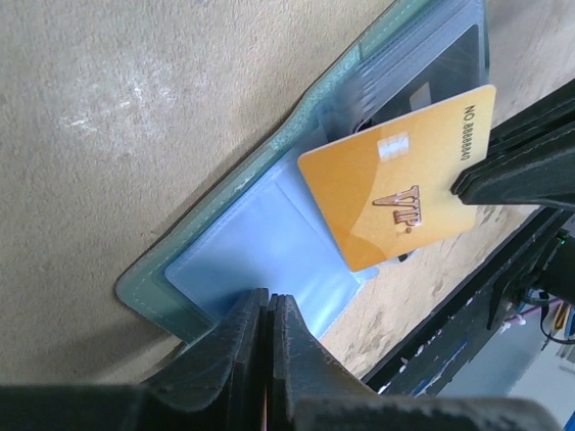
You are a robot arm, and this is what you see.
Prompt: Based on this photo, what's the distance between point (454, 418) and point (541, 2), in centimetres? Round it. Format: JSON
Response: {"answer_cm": 25}

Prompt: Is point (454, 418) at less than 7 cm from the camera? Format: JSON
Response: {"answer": true}

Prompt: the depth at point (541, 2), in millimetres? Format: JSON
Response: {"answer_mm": 215}

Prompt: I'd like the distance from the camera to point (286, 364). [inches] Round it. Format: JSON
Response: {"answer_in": 3}

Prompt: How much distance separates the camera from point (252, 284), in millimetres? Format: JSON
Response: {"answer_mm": 147}

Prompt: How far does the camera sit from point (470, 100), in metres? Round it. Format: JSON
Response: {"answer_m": 0.12}

